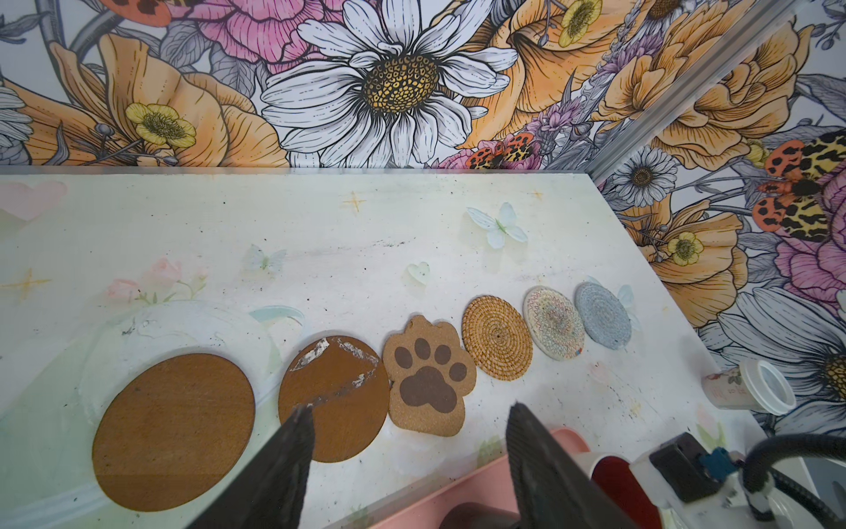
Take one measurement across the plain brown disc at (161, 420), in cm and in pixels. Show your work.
Physical size ≈ 11.0 cm
Opposite edges: (126, 385), (220, 479)
Size in pixels = √((220 - 126)² + (479 - 385)²) = 133 px
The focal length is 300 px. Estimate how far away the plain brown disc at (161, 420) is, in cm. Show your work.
Depth = focal length · physical size / size in pixels = 300 · 11.0 / 133 = 24.8 cm
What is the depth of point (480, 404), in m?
0.354
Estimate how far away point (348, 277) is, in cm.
37.7
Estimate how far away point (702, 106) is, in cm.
56.5
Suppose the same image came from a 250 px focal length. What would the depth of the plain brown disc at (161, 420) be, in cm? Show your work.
Depth = focal length · physical size / size in pixels = 250 · 11.0 / 133 = 20.7 cm
